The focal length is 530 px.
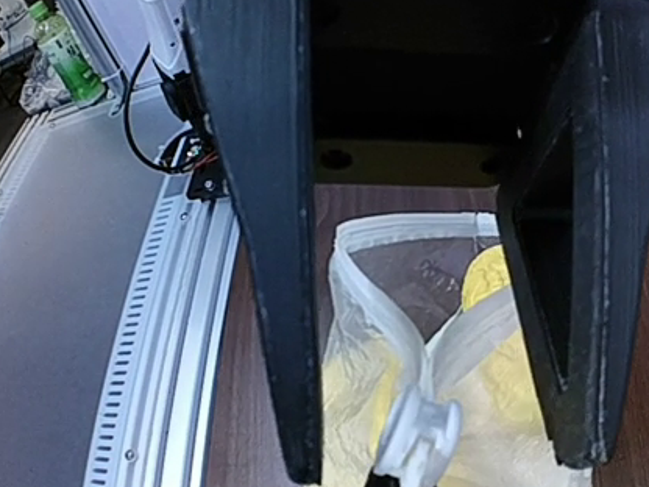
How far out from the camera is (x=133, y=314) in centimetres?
53.7

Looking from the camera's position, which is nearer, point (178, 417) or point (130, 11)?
point (178, 417)

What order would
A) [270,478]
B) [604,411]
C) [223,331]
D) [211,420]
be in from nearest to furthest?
[604,411]
[270,478]
[211,420]
[223,331]

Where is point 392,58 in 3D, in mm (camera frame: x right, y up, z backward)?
(14, 39, -107)

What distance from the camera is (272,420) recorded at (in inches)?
16.36

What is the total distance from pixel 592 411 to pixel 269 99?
6.7 cm

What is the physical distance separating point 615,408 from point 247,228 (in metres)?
0.061

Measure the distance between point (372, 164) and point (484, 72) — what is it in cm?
3.6

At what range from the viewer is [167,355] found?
49.1 centimetres

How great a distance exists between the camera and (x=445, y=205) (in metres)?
0.489

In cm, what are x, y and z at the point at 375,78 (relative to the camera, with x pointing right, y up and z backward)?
(1.1, 3.6, -11.2)

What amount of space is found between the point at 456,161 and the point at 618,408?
7.3 cm

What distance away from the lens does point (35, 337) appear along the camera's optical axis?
567 mm

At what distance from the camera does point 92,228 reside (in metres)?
0.654

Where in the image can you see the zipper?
(418,436)

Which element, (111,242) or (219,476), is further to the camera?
(111,242)

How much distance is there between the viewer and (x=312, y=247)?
73mm

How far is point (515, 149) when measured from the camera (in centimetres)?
11.9
